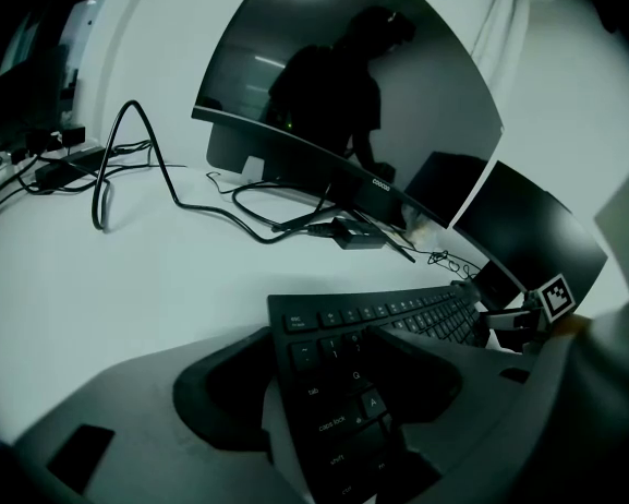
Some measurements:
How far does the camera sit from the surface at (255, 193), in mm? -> 281 mm
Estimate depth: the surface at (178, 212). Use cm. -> 16.1 cm
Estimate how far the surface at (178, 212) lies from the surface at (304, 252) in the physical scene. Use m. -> 0.163 m
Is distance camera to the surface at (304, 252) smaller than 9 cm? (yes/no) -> no
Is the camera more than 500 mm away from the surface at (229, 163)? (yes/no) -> no
